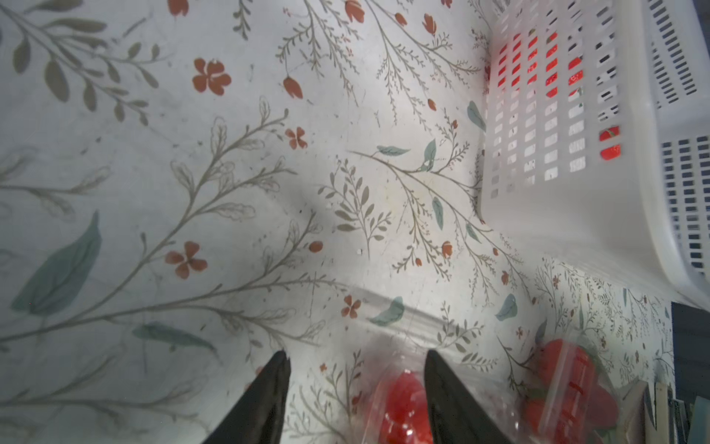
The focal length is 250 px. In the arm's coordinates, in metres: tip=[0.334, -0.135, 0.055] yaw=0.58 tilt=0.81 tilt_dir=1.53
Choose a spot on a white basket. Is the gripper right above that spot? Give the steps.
White basket: pixel (607, 215)
Spot straight below the gripper: (314, 337)
Gap right in the picture ~ 0.106 m
Gap up in the picture ~ 0.056 m
Picture right, in the arm's axes = (cos(yaw), sin(yaw)) = (cos(0.58), sin(0.58)) = (0.836, 0.548)
Picture up, in the arm's axes = (-sin(yaw), cos(yaw)) = (-0.548, 0.836)
Move = gap right * picture right + gap up * picture up = 0.106 * (0.836, 0.548) + 0.056 * (-0.548, 0.836) = (0.058, 0.105) m
Goal = tip + move = (0.334, -0.135) + (0.058, 0.105) = (0.392, -0.030) m
Distance to move = sqrt(0.058**2 + 0.105**2) = 0.120 m
Lined up (within 0.02 m)? 0.120 >= 0.02, so no
